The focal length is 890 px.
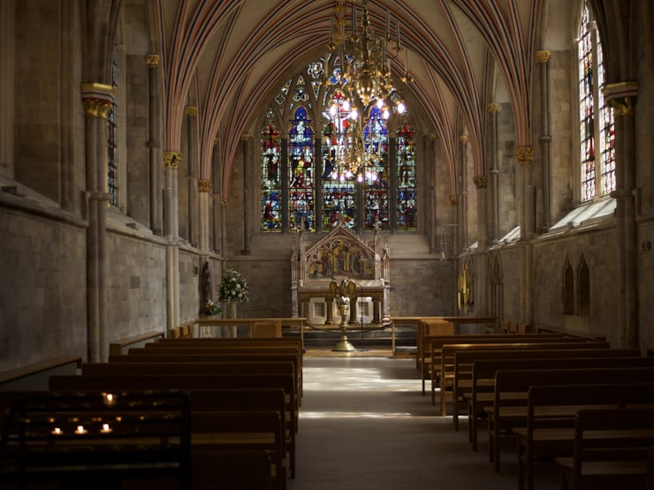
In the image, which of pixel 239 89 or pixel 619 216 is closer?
pixel 619 216

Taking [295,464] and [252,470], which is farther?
[295,464]

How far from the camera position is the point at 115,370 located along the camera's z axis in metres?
9.41

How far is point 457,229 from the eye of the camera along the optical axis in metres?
33.0

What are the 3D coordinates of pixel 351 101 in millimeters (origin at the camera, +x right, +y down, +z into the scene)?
(464, -2733, 16846)

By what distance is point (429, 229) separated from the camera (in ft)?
112

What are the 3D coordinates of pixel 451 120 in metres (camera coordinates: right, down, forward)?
(4.47, -4.49, 31.74)

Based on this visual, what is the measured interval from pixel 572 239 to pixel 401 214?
675 inches

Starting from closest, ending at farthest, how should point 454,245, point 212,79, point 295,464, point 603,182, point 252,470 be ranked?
1. point 252,470
2. point 295,464
3. point 603,182
4. point 212,79
5. point 454,245

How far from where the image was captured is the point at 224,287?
28.2m

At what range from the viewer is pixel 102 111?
14.5 meters

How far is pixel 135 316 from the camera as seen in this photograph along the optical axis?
18.0 meters

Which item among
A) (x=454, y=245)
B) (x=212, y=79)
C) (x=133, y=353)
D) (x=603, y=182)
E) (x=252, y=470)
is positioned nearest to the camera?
(x=252, y=470)

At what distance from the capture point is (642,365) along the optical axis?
30.3 feet

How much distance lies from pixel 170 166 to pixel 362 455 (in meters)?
13.6

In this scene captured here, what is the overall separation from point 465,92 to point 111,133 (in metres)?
11.8

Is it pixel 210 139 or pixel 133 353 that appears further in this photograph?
pixel 210 139

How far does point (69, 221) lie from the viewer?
1316 cm

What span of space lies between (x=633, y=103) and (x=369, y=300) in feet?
59.0

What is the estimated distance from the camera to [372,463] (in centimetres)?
850

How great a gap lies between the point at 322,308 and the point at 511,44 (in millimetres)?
13196

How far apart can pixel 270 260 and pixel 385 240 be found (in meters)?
4.45

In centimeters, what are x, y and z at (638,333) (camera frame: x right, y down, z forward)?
(489, 139, 1382)
